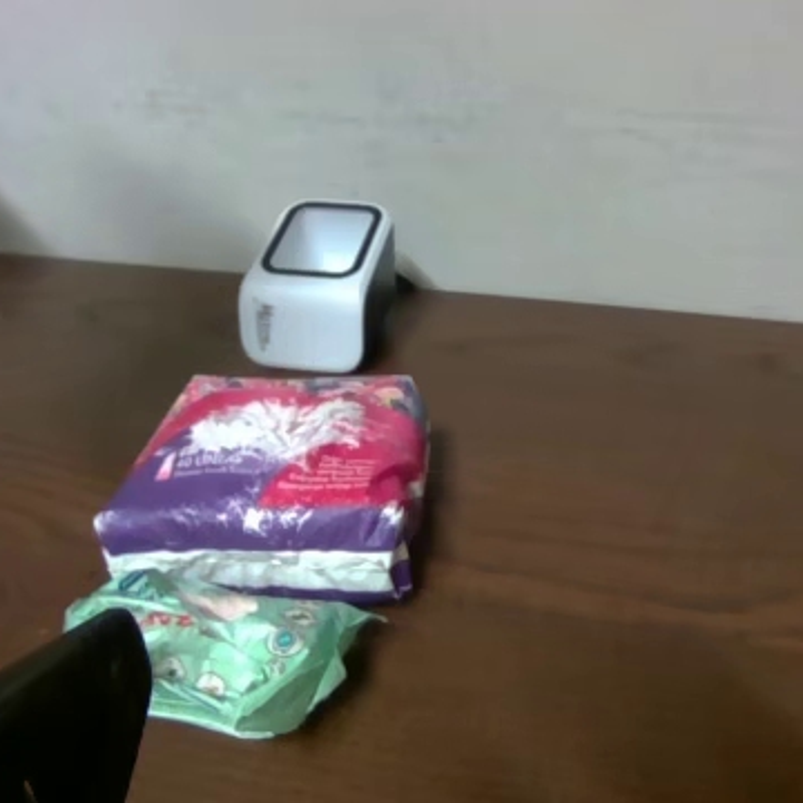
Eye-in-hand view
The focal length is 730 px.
fingertip approach distance the green packet at 246,650: 0.122 meters
the green packet at 246,650 left-right relation to gripper: left
